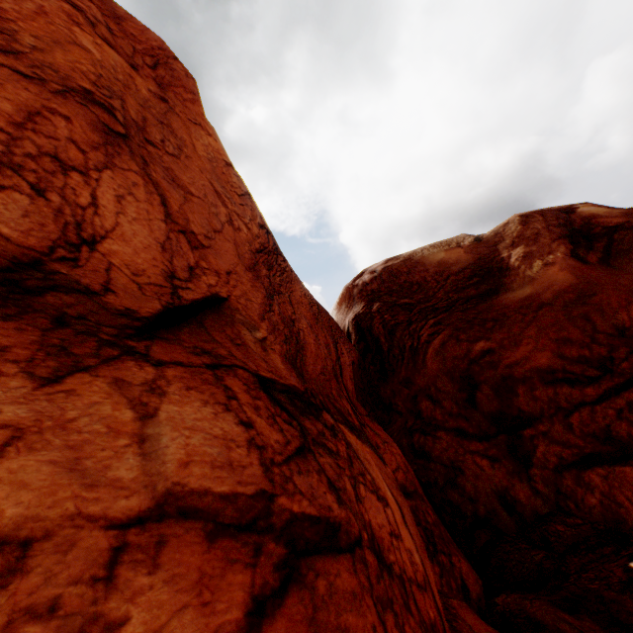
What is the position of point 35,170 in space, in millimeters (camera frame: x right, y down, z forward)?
(-3497, -1813, 3934)

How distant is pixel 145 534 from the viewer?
192 centimetres

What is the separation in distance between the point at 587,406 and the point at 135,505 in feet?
32.6

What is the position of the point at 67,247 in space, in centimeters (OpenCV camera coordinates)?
(-308, -85, 392)

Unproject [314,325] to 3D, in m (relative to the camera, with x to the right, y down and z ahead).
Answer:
(-0.07, 0.26, 8.91)

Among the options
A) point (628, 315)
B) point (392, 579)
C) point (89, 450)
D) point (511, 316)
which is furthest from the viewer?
point (511, 316)

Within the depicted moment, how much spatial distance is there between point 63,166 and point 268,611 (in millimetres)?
5451

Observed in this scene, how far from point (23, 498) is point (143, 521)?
0.66 m

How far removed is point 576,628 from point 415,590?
4.22m

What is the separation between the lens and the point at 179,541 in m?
1.98

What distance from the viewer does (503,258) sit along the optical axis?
11.4m

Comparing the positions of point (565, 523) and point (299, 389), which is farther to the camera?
point (565, 523)

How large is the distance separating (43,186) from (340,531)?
17.2ft

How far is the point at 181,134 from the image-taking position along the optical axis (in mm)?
7727

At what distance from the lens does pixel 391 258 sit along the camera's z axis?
14602 mm

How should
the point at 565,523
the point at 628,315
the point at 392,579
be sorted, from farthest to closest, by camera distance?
1. the point at 628,315
2. the point at 565,523
3. the point at 392,579

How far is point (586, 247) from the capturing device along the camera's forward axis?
9.95 meters

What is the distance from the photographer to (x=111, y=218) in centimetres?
460

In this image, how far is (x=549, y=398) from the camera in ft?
27.5

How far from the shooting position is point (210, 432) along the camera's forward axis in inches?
115

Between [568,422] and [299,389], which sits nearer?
[299,389]

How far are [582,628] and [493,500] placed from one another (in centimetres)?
385

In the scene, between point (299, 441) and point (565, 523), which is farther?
point (565, 523)
